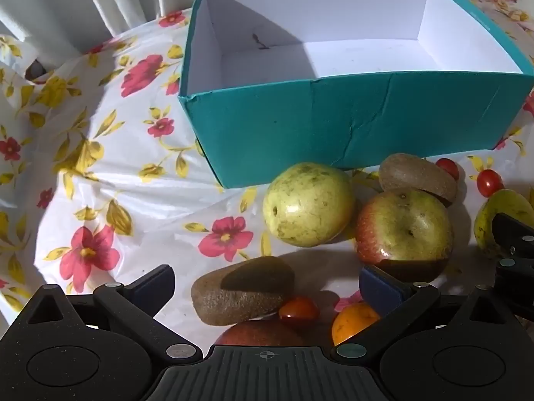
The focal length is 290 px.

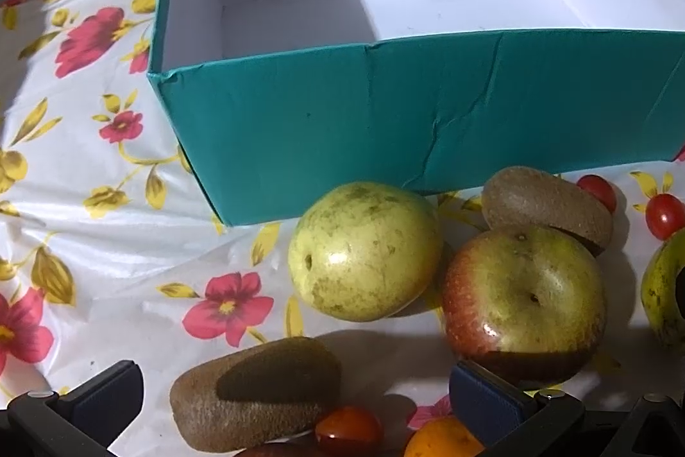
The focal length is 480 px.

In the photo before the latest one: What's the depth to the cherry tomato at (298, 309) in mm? 180 millimeters.
